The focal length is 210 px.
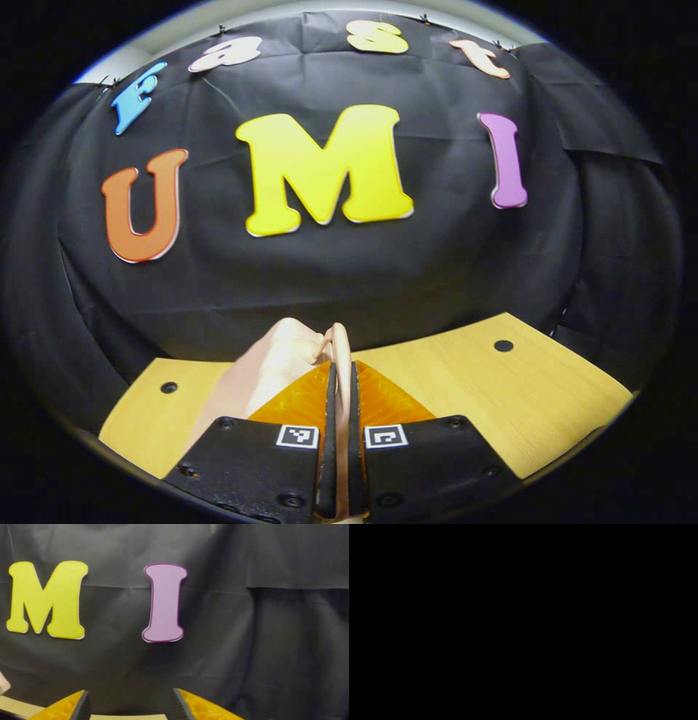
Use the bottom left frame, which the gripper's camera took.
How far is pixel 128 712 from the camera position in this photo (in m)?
0.78

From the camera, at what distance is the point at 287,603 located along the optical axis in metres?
0.83

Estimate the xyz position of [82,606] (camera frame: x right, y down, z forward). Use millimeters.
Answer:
(-319, -65, 677)

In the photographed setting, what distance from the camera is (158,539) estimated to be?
754mm

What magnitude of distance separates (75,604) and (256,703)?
38.06 inches

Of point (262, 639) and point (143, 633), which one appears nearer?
point (143, 633)

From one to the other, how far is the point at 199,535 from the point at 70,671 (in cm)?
79.9

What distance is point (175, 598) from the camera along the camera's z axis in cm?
76.8

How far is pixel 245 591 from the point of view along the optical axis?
3.083 ft

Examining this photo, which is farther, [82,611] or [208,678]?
[208,678]

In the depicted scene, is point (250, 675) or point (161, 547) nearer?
point (161, 547)

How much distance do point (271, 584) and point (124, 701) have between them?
0.85 meters

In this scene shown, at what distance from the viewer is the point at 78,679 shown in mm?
698

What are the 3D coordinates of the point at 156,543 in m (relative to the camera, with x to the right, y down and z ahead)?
(-0.056, -0.345, 0.751)

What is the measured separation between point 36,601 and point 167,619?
500 mm

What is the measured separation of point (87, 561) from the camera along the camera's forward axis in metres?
0.68

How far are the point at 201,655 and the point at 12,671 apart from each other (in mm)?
809

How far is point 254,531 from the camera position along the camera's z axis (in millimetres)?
913

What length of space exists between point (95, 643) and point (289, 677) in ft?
2.73

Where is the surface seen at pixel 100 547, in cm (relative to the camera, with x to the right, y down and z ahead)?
(-25.9, -32.1, 69.2)

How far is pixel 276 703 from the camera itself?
0.82 metres
